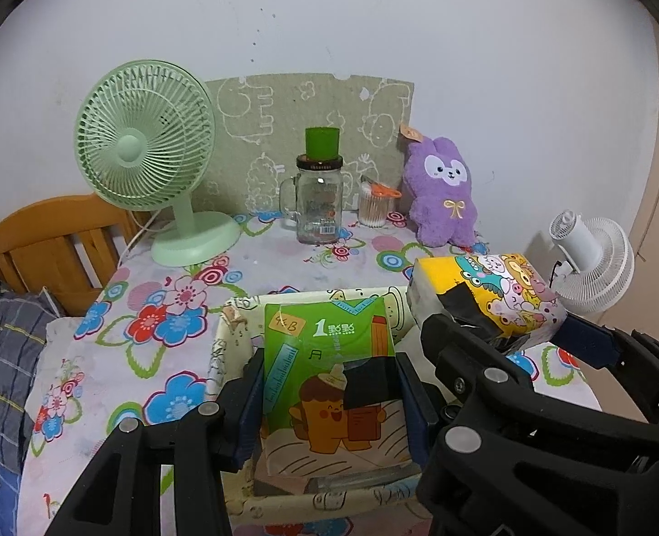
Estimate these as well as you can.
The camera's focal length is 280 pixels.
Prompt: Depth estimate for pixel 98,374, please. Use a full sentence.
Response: Pixel 98,374 appears at a camera distance of 231mm.

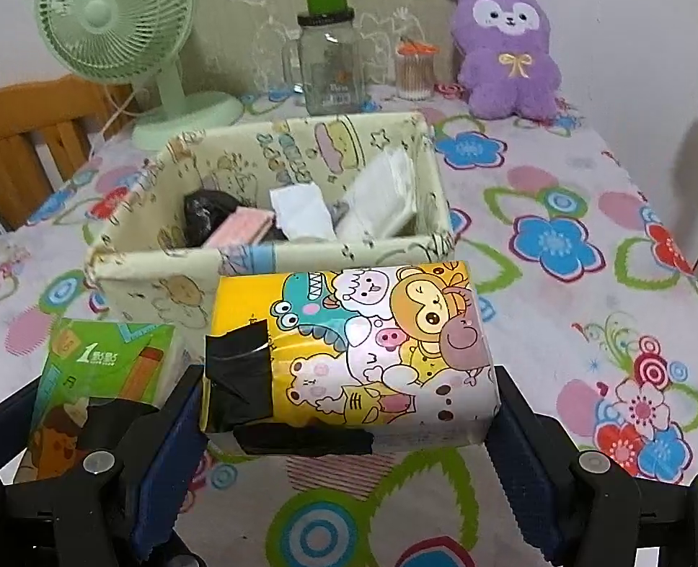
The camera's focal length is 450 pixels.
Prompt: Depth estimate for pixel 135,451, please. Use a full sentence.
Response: Pixel 135,451 appears at a camera distance of 78mm.

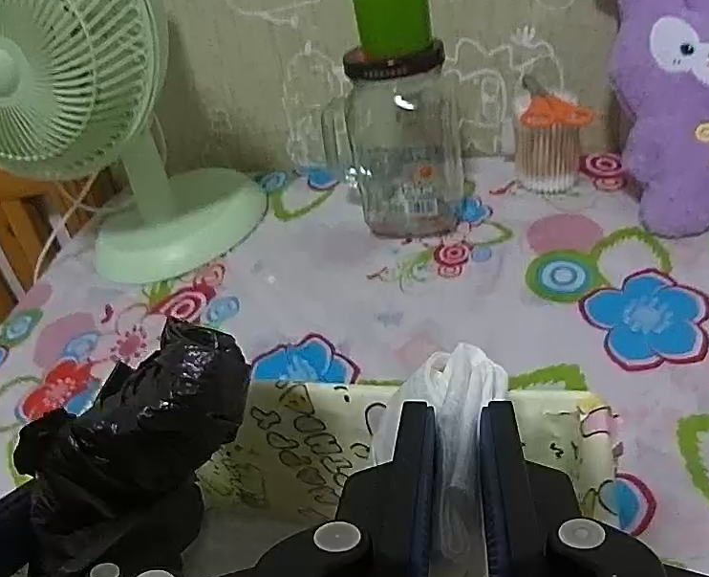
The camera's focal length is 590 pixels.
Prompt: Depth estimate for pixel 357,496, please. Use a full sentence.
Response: Pixel 357,496 appears at a camera distance of 91mm.

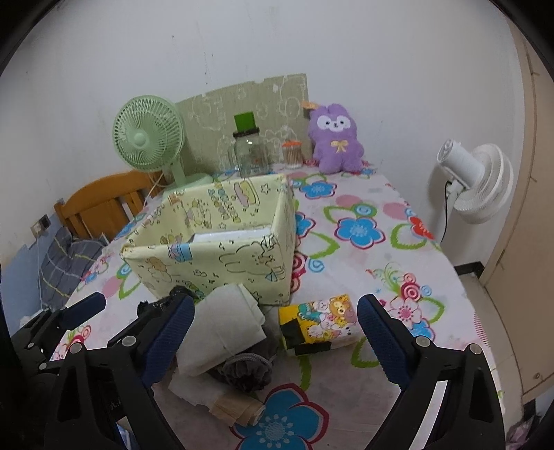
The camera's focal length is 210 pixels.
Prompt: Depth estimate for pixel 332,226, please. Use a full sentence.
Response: Pixel 332,226 appears at a camera distance of 339mm.

